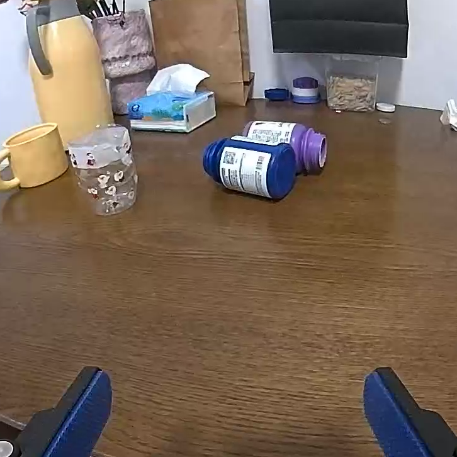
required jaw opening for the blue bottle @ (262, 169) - 2.1 inches.
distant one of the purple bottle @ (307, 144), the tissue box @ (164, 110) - The tissue box.
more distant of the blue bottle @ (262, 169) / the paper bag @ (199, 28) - The paper bag.
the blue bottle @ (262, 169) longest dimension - 4.1 inches.
